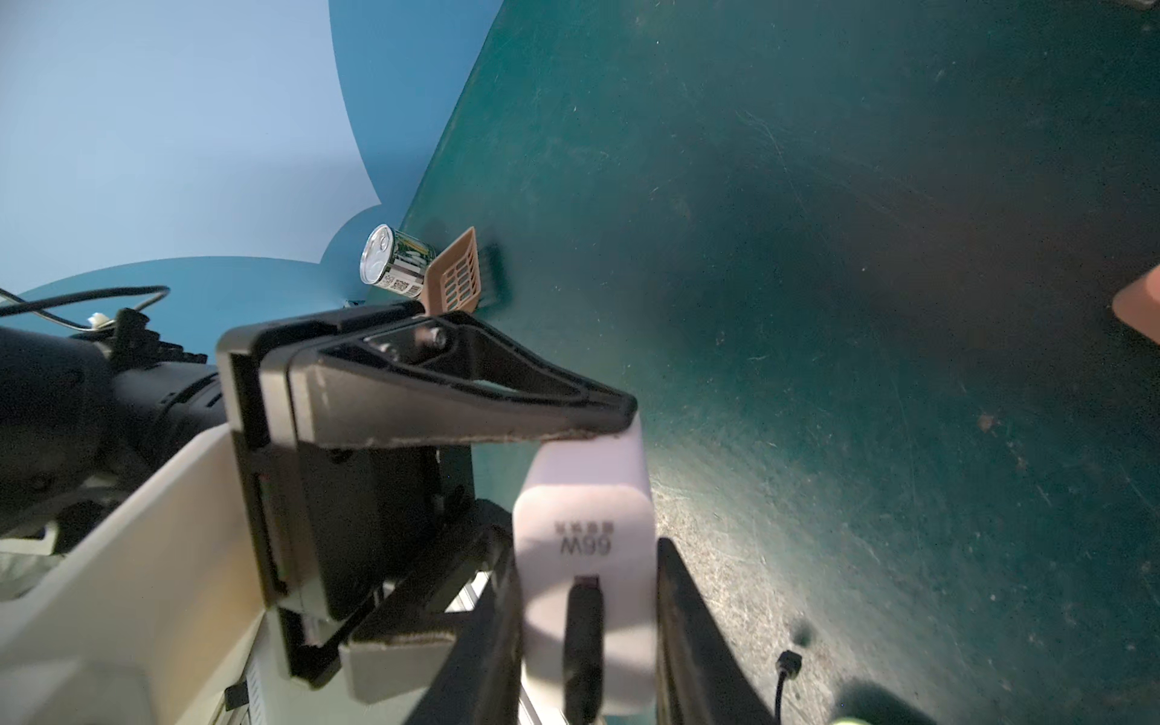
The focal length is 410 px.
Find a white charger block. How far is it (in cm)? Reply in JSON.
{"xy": [582, 515], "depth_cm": 8.0}
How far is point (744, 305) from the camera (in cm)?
28.7
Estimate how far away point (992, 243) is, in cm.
21.4
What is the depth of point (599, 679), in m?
0.070
